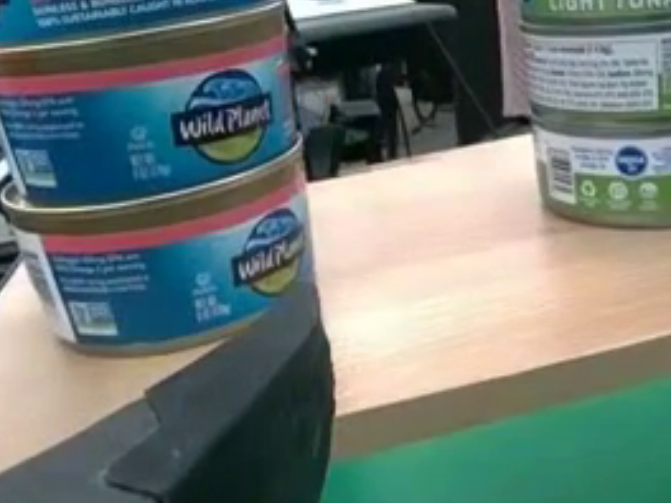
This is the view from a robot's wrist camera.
- the blue-labelled tin at (x=151, y=110) aperture needed: 0.040 m.
- front-most of the green-labelled tuna can at (x=623, y=174), the blue-labelled tin at (x=151, y=110): The blue-labelled tin.
